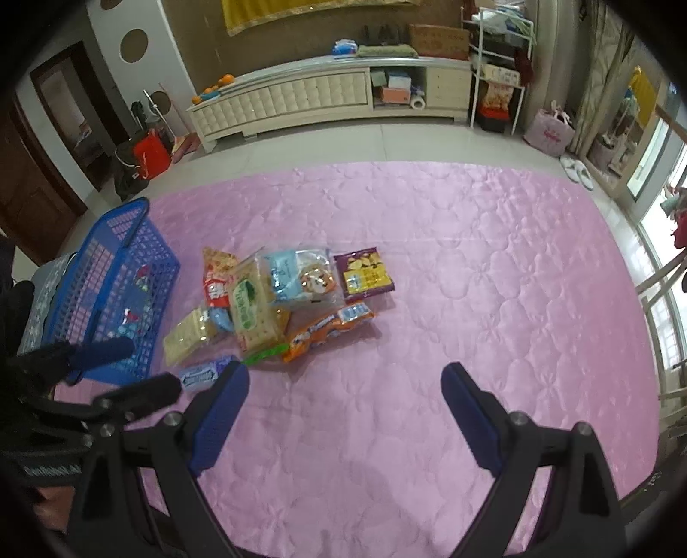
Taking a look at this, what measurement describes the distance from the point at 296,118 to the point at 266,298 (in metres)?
1.440

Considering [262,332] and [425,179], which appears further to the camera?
[425,179]

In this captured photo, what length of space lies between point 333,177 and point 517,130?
152.8cm

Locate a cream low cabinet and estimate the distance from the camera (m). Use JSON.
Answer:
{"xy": [300, 102], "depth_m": 1.188}

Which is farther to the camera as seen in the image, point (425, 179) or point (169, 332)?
point (425, 179)

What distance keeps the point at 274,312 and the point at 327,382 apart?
3.58 inches

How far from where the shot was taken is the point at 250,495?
0.199 metres

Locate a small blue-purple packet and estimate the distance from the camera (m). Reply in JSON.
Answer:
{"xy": [202, 375], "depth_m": 0.252}

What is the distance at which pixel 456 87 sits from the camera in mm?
1028

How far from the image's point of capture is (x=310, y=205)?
0.379 meters

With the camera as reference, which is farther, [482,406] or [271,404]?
[271,404]

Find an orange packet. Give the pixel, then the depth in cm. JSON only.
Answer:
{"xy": [326, 331], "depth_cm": 26.1}

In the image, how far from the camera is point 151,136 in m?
1.228

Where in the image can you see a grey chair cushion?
(39, 296)

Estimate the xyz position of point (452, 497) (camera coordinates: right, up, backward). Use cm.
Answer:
(10.3, -19.7, -17.8)

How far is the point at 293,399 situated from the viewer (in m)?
0.248

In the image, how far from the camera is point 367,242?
332mm

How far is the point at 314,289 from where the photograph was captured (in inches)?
10.57

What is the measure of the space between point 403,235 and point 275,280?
0.172 metres

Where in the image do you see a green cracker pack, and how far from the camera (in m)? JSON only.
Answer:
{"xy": [251, 307], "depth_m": 0.280}

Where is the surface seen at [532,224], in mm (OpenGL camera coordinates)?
(284, 101, -315)

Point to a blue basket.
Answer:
(73, 339)

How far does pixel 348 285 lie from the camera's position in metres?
0.282
